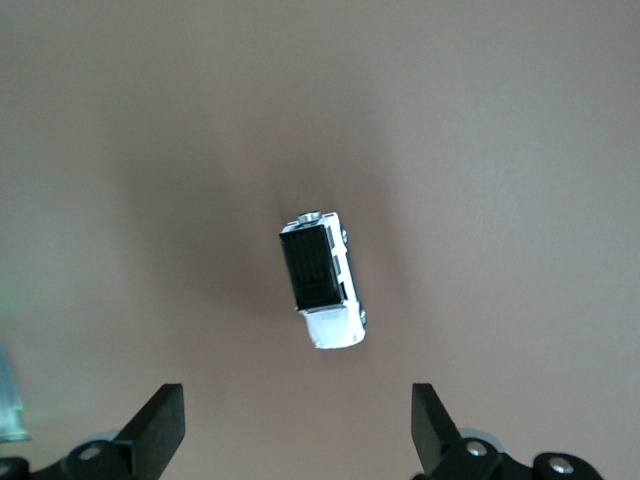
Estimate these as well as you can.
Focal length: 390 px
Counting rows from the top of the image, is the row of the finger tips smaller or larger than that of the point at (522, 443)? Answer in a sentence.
The row number is smaller for the finger tips.
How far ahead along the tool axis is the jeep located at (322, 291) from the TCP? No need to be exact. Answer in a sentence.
The gripper's remaining advance to be level with the jeep located at (322, 291) is 17 centimeters.
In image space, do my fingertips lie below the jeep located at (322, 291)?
Yes.
